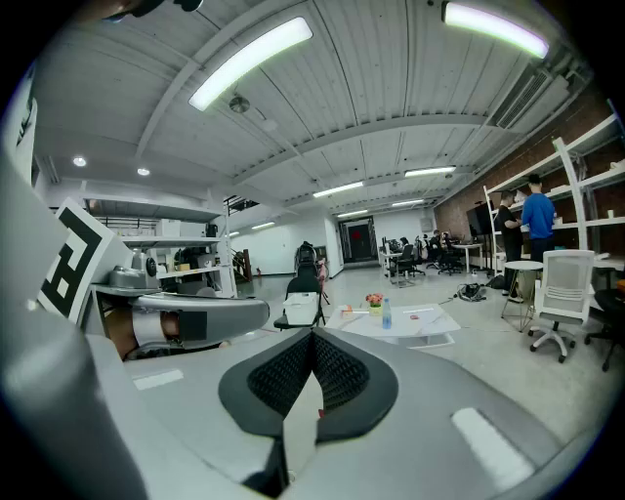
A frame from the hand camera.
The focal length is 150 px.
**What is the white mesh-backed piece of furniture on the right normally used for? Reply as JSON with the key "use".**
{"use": "sitting on"}

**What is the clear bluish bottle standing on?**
The bottle is standing on a low white table.

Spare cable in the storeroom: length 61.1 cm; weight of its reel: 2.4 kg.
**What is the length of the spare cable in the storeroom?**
The spare cable is 61.1 cm long.

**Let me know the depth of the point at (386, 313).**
The point at (386, 313) sits about 0.93 meters away.

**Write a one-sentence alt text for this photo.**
A fisheye view past a gripper's dark jaws shows a bright open workspace with shelves, desks, chairs and a few people.

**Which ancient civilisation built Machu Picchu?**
Machu Picchu was built by the Inca civilisation.

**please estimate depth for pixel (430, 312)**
About 0.98 meters.

